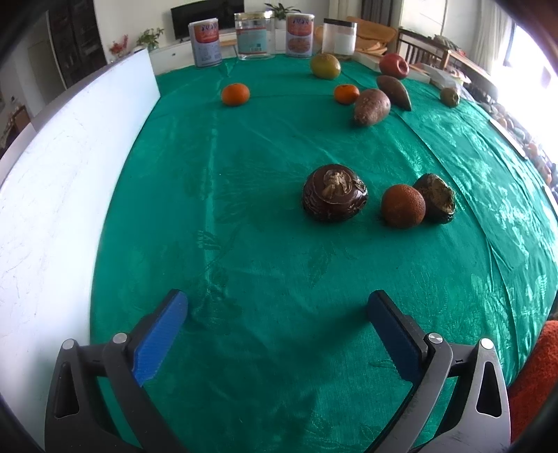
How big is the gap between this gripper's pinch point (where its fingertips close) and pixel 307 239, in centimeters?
3.5

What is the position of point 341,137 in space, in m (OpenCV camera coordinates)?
(0.064, -0.092, 0.193)

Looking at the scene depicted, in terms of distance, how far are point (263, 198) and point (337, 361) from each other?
0.11 metres

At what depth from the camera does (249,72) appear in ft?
1.03

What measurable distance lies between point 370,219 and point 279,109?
16.8 cm

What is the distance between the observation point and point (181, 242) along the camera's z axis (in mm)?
132

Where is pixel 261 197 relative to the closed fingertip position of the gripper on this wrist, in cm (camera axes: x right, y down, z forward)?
(-1.1, -5.8, 2.0)

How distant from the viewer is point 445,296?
0.353 ft

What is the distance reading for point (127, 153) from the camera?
0.19 meters

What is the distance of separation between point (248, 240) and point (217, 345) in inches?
2.58

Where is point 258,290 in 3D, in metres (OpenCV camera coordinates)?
(-0.010, 0.033, 0.116)

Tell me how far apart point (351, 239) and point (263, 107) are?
19.1cm

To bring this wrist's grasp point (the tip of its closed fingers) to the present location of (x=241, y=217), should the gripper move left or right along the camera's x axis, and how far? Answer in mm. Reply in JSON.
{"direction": "left", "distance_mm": 23}

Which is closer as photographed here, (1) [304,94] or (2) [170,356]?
(2) [170,356]

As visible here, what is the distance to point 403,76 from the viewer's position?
32.1 cm

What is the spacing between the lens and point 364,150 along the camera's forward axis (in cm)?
18.3

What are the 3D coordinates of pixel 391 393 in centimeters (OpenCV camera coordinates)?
(6.4, 9.0, 8.0)

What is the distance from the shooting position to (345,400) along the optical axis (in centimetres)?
8.2

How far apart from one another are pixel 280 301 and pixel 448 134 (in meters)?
0.34

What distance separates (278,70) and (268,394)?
44.4 centimetres

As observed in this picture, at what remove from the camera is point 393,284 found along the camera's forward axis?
0.12 meters

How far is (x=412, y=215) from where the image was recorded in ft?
0.39

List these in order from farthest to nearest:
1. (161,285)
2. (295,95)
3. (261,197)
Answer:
(295,95)
(261,197)
(161,285)

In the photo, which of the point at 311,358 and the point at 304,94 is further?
the point at 304,94

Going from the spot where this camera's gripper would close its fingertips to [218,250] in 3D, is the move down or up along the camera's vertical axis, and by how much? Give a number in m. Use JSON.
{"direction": "up", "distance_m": 0.023}

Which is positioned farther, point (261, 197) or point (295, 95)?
point (295, 95)

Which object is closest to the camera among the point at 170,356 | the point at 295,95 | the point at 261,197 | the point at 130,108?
the point at 170,356
